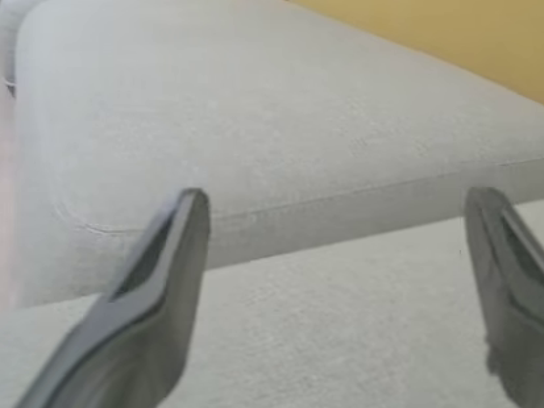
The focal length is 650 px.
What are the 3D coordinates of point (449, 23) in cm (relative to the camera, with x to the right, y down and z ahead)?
(26.5, -27.1, 92.8)

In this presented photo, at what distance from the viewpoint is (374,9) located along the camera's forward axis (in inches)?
44.99

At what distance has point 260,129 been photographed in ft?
1.92

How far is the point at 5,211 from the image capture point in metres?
1.25

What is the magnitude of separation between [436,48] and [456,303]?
74.6 centimetres

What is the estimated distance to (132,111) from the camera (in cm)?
63.9

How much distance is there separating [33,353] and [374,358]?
0.15 meters

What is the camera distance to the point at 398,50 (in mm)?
902

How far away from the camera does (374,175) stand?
1.782ft

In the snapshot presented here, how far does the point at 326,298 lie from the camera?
1.031 ft

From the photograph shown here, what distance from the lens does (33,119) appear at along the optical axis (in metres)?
0.74

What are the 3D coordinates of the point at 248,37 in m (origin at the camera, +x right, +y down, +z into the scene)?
(-0.033, -0.240, 0.918)

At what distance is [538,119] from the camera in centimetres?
65.3

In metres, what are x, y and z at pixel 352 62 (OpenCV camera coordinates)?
(0.101, -0.178, 0.793)

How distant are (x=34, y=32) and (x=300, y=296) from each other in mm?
981

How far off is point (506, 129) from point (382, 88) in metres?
0.14

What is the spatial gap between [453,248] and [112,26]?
796mm

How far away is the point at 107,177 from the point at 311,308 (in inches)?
11.07
